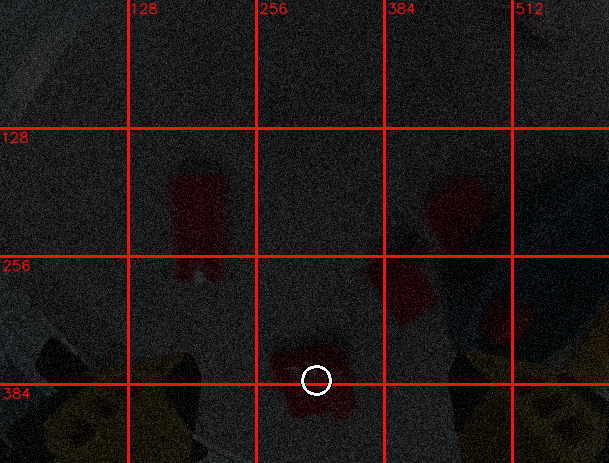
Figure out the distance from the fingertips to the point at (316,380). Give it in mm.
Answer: 140 millimetres
